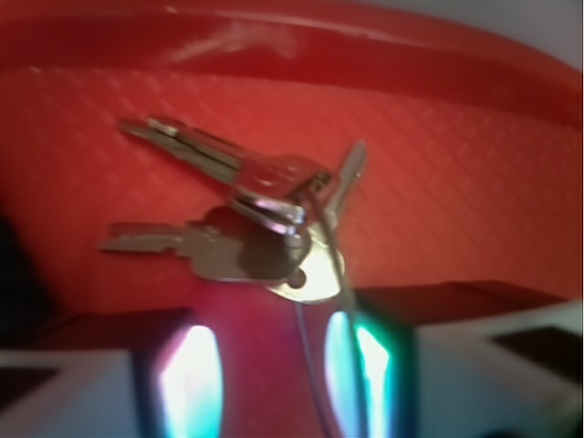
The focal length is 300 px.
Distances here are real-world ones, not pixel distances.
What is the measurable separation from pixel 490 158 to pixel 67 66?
0.13 m

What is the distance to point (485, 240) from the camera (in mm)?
88

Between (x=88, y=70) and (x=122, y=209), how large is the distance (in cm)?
4.2

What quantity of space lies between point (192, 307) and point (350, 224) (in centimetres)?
4.7

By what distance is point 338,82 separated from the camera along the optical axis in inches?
3.47

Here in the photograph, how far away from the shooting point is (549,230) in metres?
0.09

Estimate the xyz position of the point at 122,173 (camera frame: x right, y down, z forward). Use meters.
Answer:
(-0.041, -0.013, 0.078)

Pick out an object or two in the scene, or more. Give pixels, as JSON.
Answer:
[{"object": "wire ring", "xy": [332, 242]}]

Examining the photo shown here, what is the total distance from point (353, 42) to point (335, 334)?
0.08 m

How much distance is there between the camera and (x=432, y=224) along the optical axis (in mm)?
87

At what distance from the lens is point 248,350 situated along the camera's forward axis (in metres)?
0.08

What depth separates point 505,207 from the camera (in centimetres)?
9.1

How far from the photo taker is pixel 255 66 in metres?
0.08

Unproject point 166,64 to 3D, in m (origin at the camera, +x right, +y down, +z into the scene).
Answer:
(-0.031, -0.045, 0.082)

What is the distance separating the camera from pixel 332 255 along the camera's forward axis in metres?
0.08

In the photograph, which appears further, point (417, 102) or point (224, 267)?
point (417, 102)
